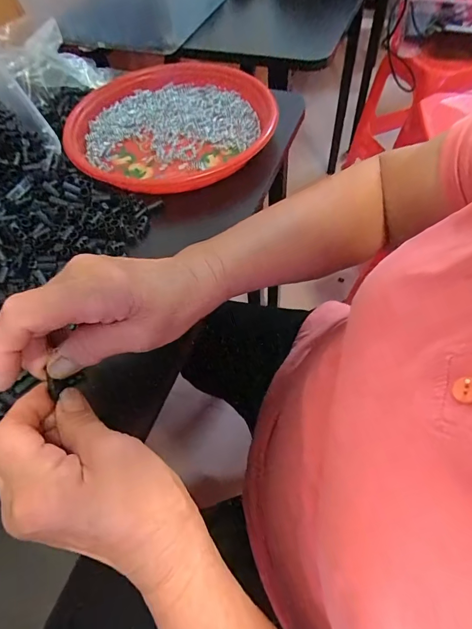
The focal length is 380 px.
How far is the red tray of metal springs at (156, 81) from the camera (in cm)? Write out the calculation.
Endpoints: (63, 142), (278, 114)
Actual size ≈ 25.5 cm
Size in pixels = √((278 - 63)² + (142 - 114)²) = 217 px
Depth = focal length · actual size / size in pixels = 380 · 25.5 / 217 = 44.7 cm
